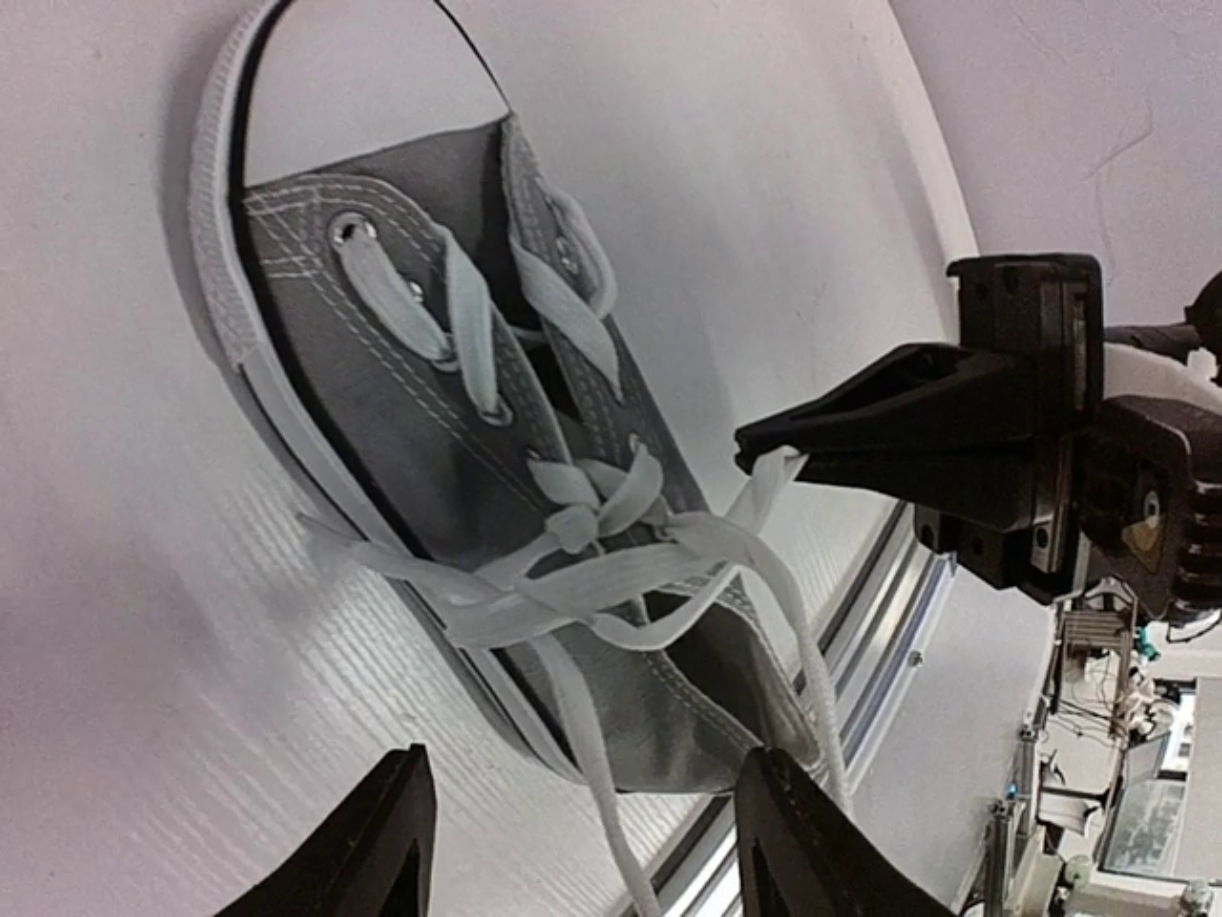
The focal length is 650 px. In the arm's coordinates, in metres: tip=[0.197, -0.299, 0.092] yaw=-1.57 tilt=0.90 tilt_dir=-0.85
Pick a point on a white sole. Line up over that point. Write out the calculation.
White sole: at (319, 472)
Going straight down, the gripper lands at: (365, 667)
Error right in the image: about -0.018 m
Error up in the image: about 0.050 m
Image right, in the arm's axes = (cos(yaw), sin(yaw)) = (cos(-1.57), sin(-1.57)) = (0.001, -1.000)
Image up, in the arm's axes = (-sin(yaw), cos(yaw)) = (1.000, 0.001)
Move = error right * image right + error up * image up = -0.018 * (0.001, -1.000) + 0.050 * (1.000, 0.001) = (0.050, 0.018) m
New position = tip + move = (0.197, -0.299) + (0.050, 0.018) = (0.247, -0.281) m
Length of the move = sqrt(0.050^2 + 0.018^2) = 0.053 m
Already lined up (within 0.02 m)? 0.053 >= 0.02, so no
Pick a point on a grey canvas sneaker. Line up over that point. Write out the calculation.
Grey canvas sneaker: at (409, 295)
Going straight down, the gripper lands at: (365, 667)
Error right in the image: about -0.011 m, after correcting for the viewing angle (in raw pixels, the point is right of the landing spot)
Error up in the image: about 0.085 m
Image right, in the arm's axes = (cos(yaw), sin(yaw)) = (cos(-1.57), sin(-1.57)) = (0.001, -1.000)
Image up, in the arm's axes = (-sin(yaw), cos(yaw)) = (1.000, 0.001)
Move = error right * image right + error up * image up = -0.011 * (0.001, -1.000) + 0.085 * (1.000, 0.001) = (0.085, 0.011) m
New position = tip + move = (0.197, -0.299) + (0.085, 0.011) = (0.282, -0.288) m
Length of the move = sqrt(0.085^2 + 0.011^2) = 0.086 m
Already lined up (within 0.02 m)? 0.086 >= 0.02, so no
